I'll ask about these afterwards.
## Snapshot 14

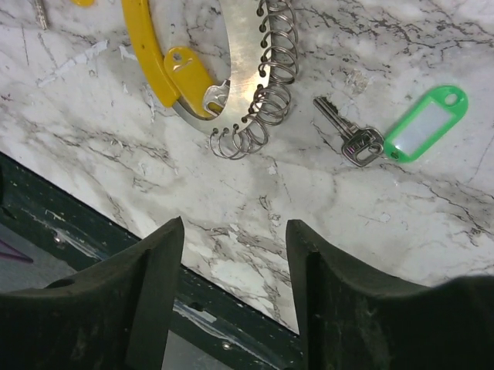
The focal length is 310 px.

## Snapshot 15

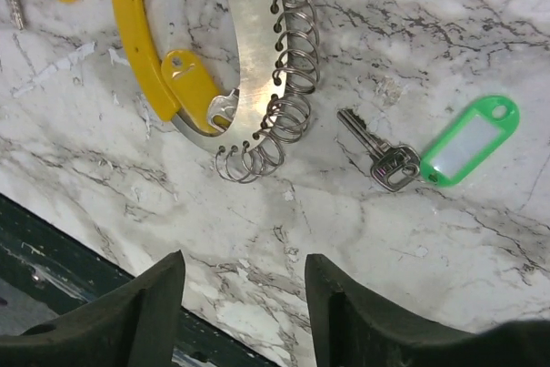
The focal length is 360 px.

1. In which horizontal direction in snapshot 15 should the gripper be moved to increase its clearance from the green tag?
left
